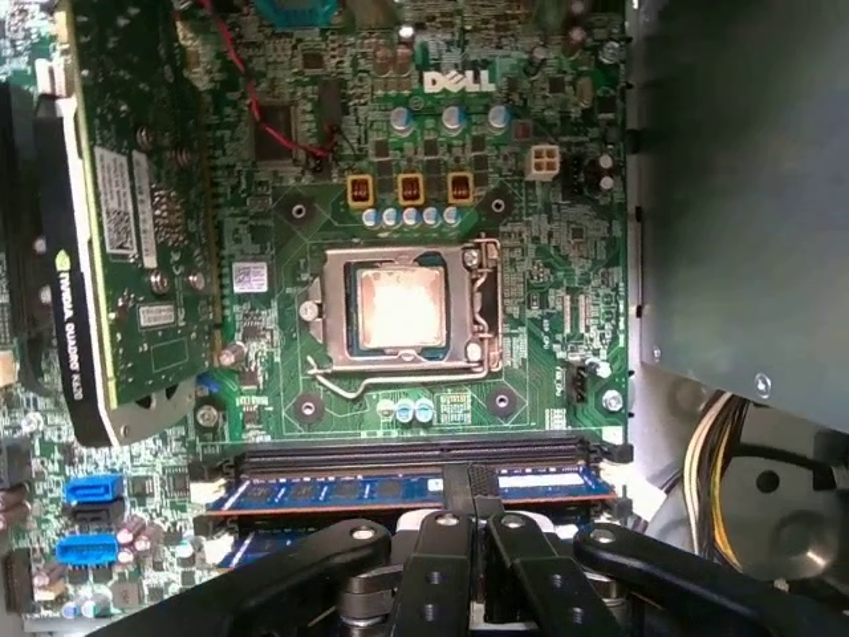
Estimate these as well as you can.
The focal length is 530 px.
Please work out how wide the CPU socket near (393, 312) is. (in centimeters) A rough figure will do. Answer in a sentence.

Side to side, the width of the CPU socket near (393, 312) is about 5 centimeters.

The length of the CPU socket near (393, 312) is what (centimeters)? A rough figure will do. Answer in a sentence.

The true length of the CPU socket near (393, 312), not its pixel size, is 7 centimeters.

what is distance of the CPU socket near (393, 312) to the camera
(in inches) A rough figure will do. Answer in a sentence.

Relative to the camera, the CPU socket near (393, 312) sits at a depth of 8 inches.

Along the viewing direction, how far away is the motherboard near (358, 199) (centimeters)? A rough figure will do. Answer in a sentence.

The camera is separated from the motherboard near (358, 199) by 19 centimeters.

